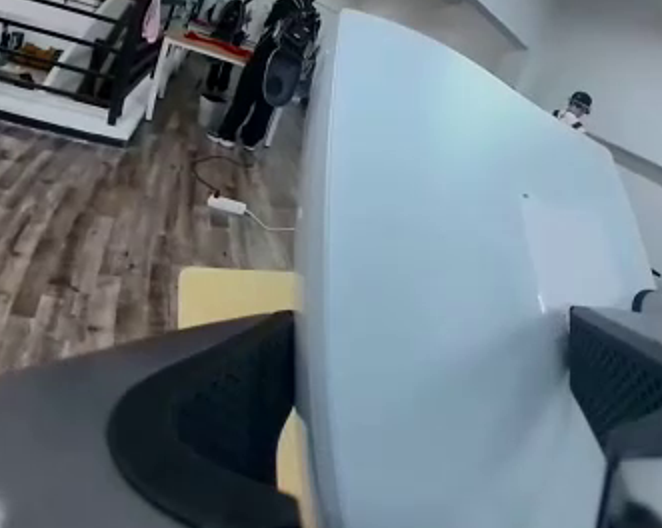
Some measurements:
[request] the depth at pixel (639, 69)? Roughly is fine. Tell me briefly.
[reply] 1.5 metres, roughly.
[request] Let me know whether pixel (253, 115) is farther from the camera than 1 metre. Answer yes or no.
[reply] Yes
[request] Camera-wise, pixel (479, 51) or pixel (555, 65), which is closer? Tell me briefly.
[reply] That would be pixel (555, 65).
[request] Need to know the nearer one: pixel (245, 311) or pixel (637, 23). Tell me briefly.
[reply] Pixel (245, 311) is closer to the camera.
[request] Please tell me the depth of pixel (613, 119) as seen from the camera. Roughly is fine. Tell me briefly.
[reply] The depth is 1.9 metres.
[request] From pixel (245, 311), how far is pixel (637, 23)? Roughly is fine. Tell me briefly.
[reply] The distance is about 4.0 metres.
